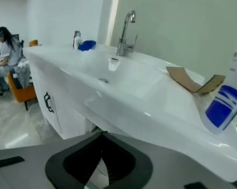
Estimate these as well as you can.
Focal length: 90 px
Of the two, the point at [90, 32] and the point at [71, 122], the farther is the point at [90, 32].
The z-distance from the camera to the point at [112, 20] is 0.65 meters.
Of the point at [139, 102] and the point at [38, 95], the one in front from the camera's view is the point at [139, 102].
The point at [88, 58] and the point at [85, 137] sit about 0.58 meters from each other.
